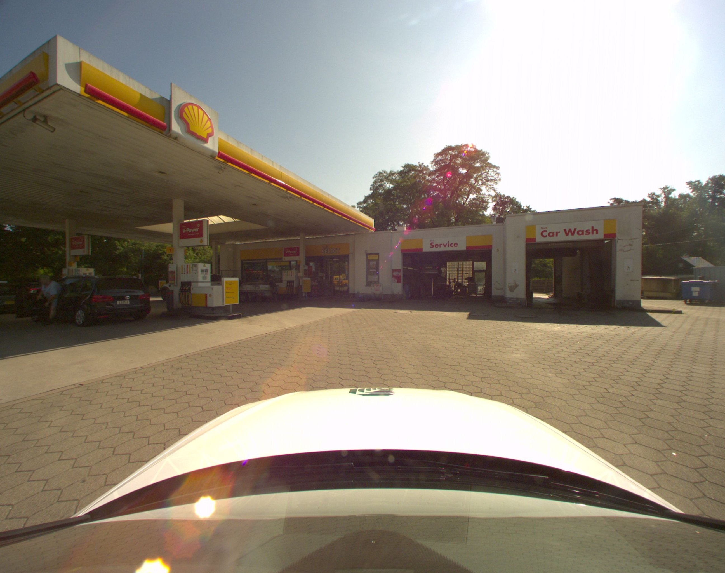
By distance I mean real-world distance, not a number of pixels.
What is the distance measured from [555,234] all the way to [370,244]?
33.8ft

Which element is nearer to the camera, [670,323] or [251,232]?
[670,323]

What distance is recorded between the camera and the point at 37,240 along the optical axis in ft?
86.4

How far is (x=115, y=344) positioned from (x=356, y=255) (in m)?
14.2

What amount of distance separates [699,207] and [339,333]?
343ft

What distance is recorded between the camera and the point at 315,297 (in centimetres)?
1845

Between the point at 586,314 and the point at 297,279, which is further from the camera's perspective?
the point at 297,279

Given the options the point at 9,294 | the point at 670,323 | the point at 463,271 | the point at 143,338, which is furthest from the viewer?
the point at 463,271

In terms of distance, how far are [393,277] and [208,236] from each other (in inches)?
432

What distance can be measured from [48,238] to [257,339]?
110 ft

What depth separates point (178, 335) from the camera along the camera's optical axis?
682 cm

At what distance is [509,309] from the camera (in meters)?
10.9

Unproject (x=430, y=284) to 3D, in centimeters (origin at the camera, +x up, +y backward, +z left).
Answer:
(7, -2571, -591)

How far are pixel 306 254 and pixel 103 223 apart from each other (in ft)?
39.5

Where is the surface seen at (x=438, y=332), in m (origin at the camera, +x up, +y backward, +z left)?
(-1.17, -6.79, -1.78)

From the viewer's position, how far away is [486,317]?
9.00 meters

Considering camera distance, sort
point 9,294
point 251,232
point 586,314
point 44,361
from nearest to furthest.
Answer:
point 44,361 → point 586,314 → point 9,294 → point 251,232

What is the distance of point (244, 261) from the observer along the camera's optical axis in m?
23.4

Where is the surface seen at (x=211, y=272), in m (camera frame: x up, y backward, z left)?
(0.51, -11.00, 6.35)

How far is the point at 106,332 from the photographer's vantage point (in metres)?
7.03

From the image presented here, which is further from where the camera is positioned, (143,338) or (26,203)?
(26,203)

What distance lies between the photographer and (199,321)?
8.74 metres

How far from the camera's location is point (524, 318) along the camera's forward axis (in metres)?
8.62
